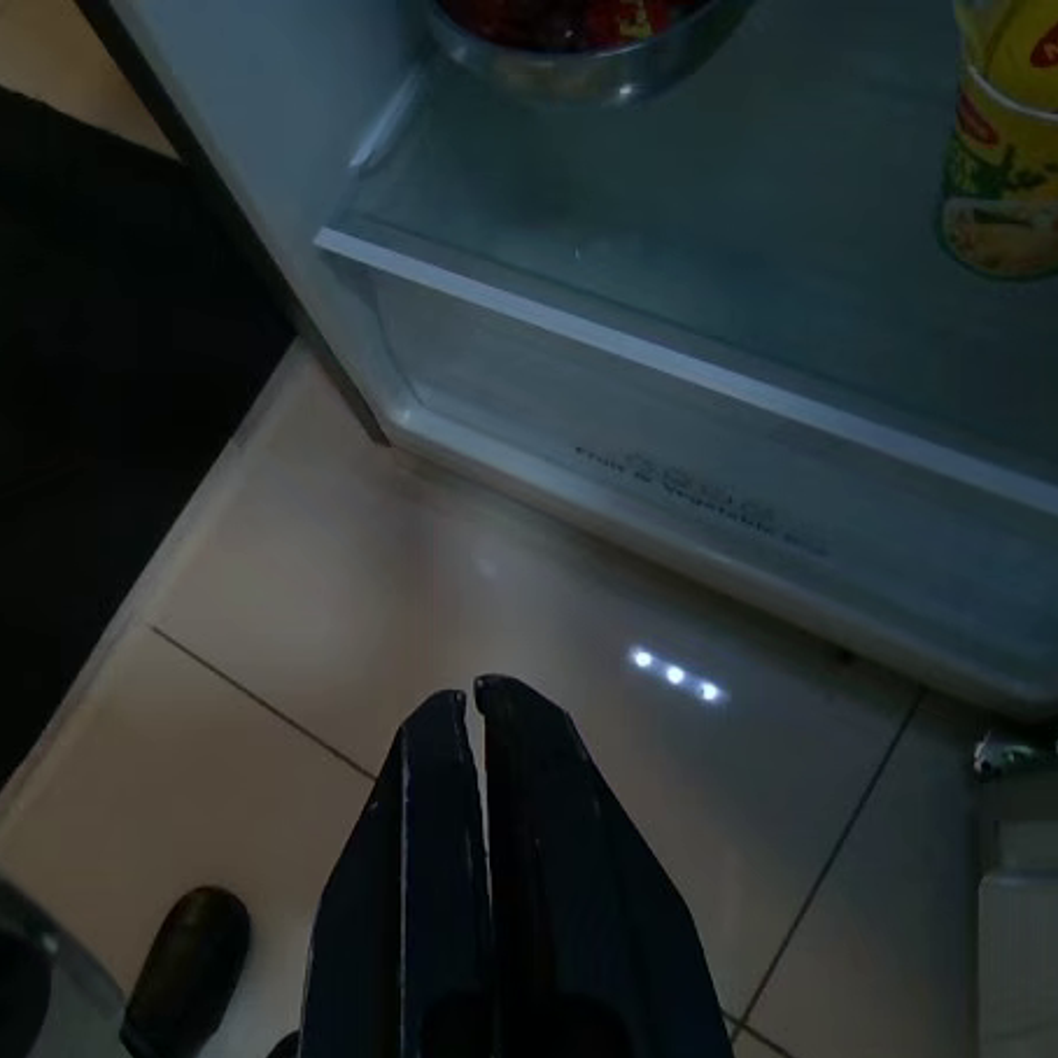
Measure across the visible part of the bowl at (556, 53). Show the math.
Physical size: about 12.8 cm
Edge pixels: (443, 53), (714, 53)
Size in pixels = 714 - 443 = 271 px
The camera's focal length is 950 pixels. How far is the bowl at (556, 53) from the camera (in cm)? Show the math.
Distance = focal length * physical size / size in pixels = 950 * 12.8 / 271 = 44.9 cm
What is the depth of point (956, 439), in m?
0.39
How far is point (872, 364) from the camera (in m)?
0.42
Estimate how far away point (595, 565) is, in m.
0.72
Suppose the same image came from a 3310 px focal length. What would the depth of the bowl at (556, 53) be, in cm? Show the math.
Distance = focal length * physical size / size in pixels = 3310 * 12.8 / 271 = 156.3 cm
